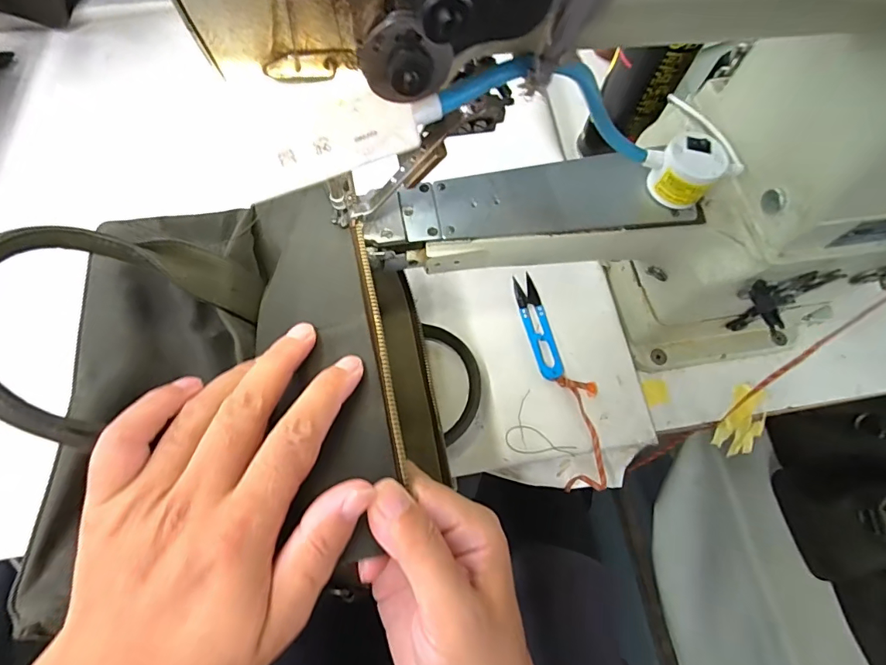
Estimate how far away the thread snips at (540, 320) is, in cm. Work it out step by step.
Edge pixels: (525, 273), (559, 379)
True span ≈ 9.9 cm
Span in pixels = sqrt((559 - 525)^2 + (379 - 273)^2) = 111 px
Focal length ≈ 450 px
Depth = focal length * true span / span in pixels = 450 * 9.9 / 111 = 40.1 cm
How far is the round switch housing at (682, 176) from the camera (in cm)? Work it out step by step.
Edge pixels: (655, 201), (716, 141)
True span ≈ 5.5 cm
Span in pixels = sqrt((716 - 655)^2 + (201 - 141)^2) = 86 px
Depth = focal length * true span / span in pixels = 450 * 5.5 / 86 = 28.8 cm
